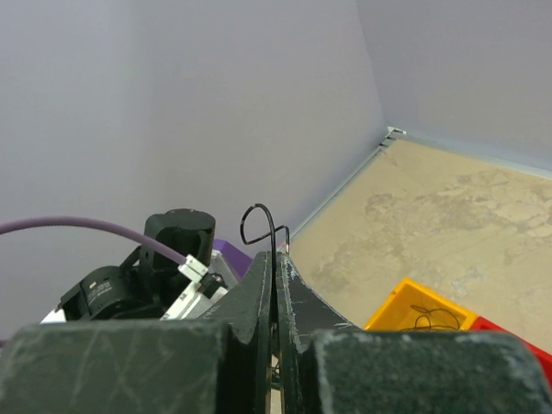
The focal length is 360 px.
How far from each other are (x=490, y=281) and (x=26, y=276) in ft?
2.554

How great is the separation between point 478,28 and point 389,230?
0.395 metres

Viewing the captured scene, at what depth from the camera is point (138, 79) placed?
591mm

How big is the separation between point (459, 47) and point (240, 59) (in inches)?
16.11

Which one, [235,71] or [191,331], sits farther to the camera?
[235,71]

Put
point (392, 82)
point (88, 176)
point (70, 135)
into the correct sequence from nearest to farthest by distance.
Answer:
point (70, 135), point (88, 176), point (392, 82)

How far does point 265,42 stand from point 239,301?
0.694 metres

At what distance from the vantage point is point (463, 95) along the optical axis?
735mm

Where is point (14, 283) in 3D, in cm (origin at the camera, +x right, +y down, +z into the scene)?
(-43.6, 12.7, 59.4)

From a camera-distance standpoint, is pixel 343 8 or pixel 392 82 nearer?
pixel 343 8

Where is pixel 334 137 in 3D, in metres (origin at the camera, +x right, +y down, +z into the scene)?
(0.144, -0.171, 0.889)

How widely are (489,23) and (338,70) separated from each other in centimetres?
30.6

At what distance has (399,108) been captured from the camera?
0.901 metres

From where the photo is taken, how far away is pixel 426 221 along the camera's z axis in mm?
723

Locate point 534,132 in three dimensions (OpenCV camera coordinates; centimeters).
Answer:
(48.2, -13.9, 66.8)

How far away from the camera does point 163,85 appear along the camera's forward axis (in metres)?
0.617

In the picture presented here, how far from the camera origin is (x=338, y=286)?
70.9cm

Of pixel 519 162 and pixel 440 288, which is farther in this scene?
pixel 519 162

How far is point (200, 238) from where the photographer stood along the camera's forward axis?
357 millimetres

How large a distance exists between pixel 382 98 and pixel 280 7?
0.368 m

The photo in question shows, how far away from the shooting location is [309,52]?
76.2 cm

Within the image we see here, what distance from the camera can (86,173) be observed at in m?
0.596

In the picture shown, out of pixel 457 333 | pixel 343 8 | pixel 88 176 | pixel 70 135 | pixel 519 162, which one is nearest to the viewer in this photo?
pixel 457 333
